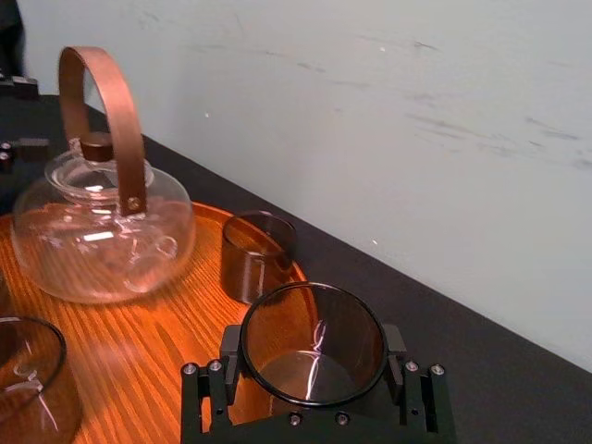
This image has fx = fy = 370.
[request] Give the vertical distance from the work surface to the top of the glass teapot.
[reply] 18.4cm.
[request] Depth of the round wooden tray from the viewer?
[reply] 26.0cm.
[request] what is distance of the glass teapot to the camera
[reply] 26.4cm.
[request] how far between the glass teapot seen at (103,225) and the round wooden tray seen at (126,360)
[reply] 9.9cm.
